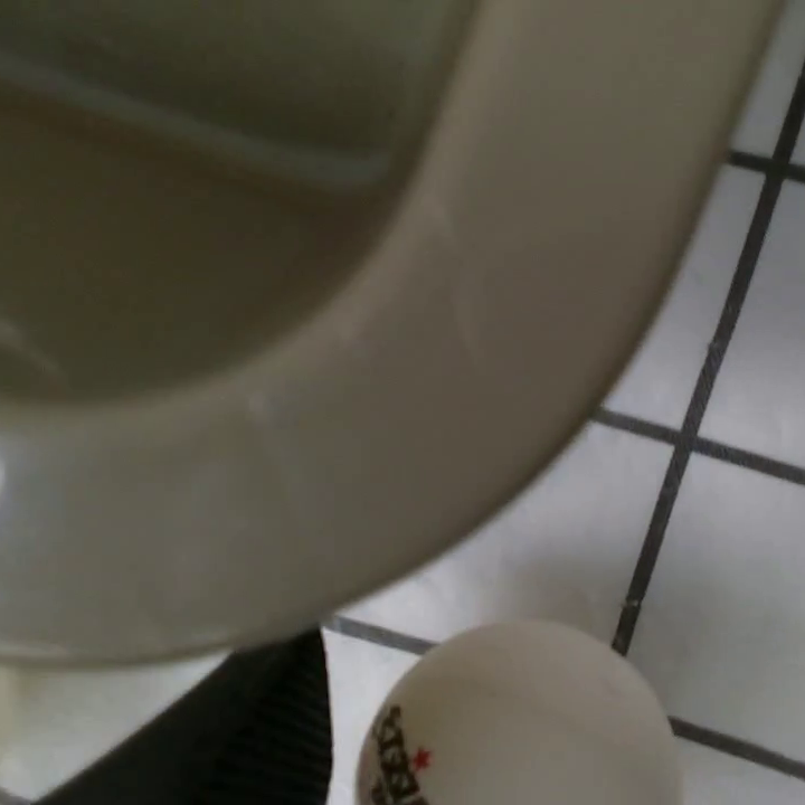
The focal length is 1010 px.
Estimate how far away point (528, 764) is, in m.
0.11
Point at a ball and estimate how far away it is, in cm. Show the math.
Pixel: (523, 722)
Edge pixels: (379, 713), (663, 713)
Apparent size = 663 − 379 = 284 px
True size ≈ 3.4 cm
Distance = focal length × true size ÷ apparent size = 1010 × 3.4 ÷ 284 = 12.1 cm
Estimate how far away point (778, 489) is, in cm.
14.3
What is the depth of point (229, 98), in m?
0.14
